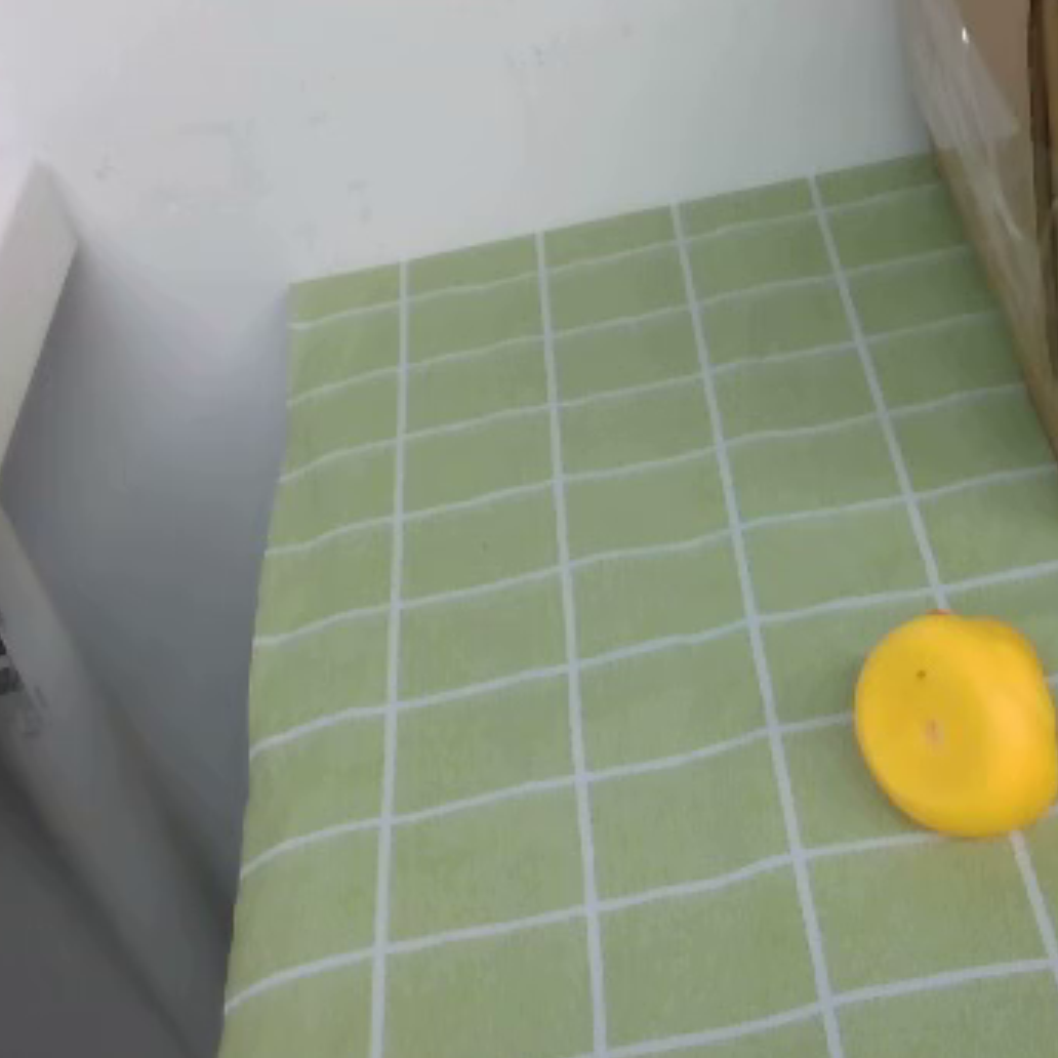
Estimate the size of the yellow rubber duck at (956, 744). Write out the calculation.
Physical span ≈ 5.1 cm
Opposite edges: (956, 616), (956, 835)
Span in pixels = 835 - 616 = 219 px
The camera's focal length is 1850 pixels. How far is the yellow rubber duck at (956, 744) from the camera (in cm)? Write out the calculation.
Depth = focal length * physical span / span in pixels = 1850 * 5.1 / 219 = 43.1 cm
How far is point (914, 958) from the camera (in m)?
0.403
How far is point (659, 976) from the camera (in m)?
0.414
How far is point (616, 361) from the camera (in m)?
0.615
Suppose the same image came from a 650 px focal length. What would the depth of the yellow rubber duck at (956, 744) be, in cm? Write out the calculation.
Depth = focal length * physical span / span in pixels = 650 * 5.1 / 219 = 15.1 cm
